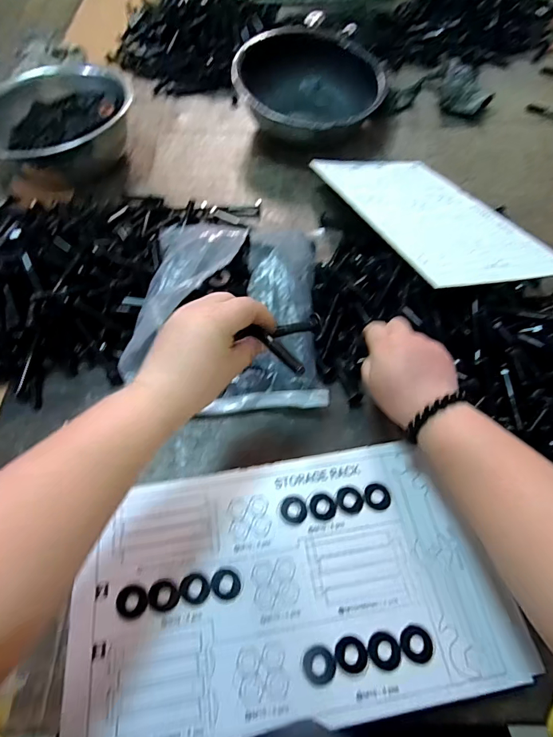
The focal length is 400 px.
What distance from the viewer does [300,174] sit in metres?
0.646

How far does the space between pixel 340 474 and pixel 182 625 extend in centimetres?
17.6

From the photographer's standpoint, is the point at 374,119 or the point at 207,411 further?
the point at 374,119

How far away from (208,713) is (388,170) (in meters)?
0.688

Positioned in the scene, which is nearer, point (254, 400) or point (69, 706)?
point (69, 706)

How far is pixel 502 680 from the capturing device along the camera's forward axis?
0.954 feet

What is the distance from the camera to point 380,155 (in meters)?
0.683

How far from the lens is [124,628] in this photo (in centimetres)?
30.8

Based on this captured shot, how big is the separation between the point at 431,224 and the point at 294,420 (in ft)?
0.966

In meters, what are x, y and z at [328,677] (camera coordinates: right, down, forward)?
(0.038, 0.225, 0.290)

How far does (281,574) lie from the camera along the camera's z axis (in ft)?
1.065

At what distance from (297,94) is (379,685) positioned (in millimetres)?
881

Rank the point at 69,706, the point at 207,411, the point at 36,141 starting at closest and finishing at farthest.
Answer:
1. the point at 69,706
2. the point at 207,411
3. the point at 36,141

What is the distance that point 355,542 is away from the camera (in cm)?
33.7

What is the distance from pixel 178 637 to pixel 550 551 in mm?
266

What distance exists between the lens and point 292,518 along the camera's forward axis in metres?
0.345

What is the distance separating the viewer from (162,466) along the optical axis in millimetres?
414

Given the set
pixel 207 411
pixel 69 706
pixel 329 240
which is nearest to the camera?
pixel 69 706

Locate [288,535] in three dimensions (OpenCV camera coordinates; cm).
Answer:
(1.0, 14.2, 33.8)

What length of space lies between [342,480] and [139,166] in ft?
1.975

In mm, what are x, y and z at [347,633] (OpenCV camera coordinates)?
(54, 202, 304)

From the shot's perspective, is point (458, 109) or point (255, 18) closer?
point (458, 109)

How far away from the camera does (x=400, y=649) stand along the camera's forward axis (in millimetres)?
297
